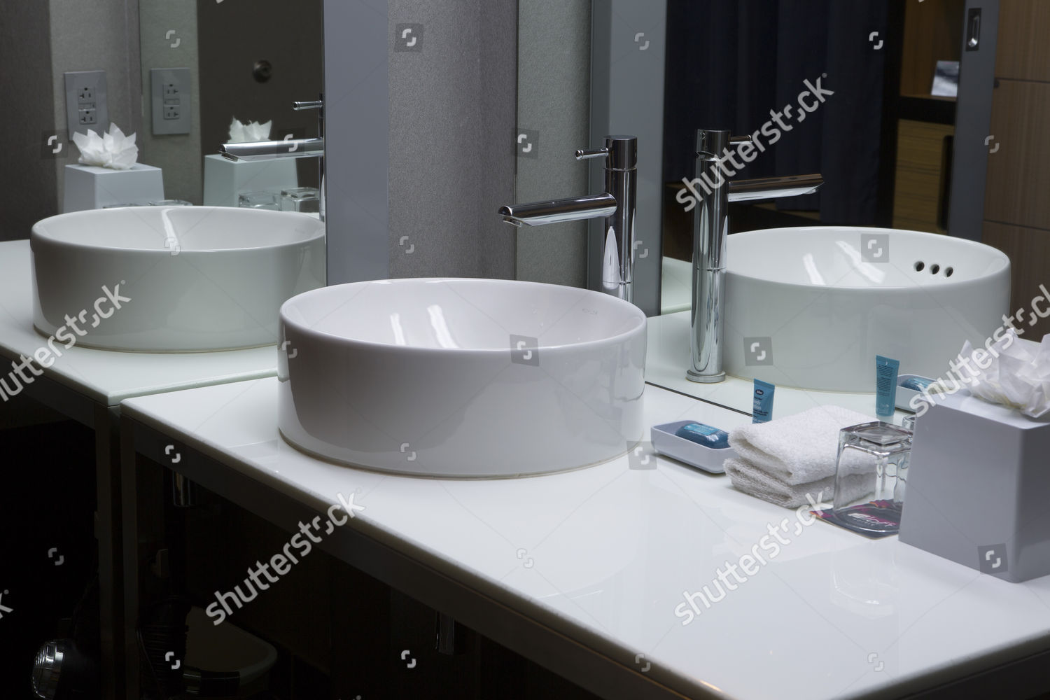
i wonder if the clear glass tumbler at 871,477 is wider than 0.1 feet Yep
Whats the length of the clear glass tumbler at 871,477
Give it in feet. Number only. 0.3
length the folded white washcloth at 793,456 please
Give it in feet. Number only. 0.5
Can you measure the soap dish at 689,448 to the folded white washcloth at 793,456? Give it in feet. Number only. 0.4
